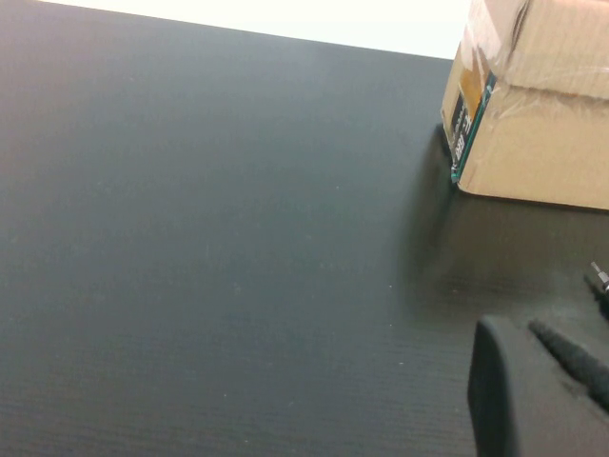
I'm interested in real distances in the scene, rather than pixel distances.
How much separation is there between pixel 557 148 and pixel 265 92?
0.218 metres

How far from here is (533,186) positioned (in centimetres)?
38.0

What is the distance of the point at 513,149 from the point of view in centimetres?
36.3

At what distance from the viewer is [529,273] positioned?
33.4 centimetres

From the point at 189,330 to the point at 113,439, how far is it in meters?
0.060

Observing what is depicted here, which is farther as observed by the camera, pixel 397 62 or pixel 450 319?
pixel 397 62

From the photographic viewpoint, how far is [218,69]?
0.479 m

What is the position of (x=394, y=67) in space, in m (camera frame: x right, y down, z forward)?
(0.084, -0.158, 0.524)

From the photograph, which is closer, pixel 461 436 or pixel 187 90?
pixel 461 436

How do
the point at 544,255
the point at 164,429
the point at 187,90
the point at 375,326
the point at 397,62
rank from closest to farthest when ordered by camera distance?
the point at 164,429 → the point at 375,326 → the point at 544,255 → the point at 187,90 → the point at 397,62

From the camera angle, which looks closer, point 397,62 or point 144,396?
point 144,396

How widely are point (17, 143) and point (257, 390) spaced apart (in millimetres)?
233

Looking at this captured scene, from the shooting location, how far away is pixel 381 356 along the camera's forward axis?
27.5 cm

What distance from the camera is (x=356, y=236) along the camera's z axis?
339mm

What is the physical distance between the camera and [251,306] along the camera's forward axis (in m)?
0.288

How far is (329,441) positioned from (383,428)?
25mm

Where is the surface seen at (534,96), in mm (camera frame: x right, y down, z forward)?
(134, -84, 336)

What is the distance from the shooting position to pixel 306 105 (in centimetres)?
45.1

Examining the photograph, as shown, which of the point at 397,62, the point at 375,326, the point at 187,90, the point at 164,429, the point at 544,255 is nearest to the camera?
the point at 164,429

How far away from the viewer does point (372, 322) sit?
290 millimetres

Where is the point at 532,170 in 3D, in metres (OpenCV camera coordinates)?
(0.148, -0.045, 0.372)

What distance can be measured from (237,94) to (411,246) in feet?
0.647

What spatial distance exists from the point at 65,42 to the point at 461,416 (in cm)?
42.2
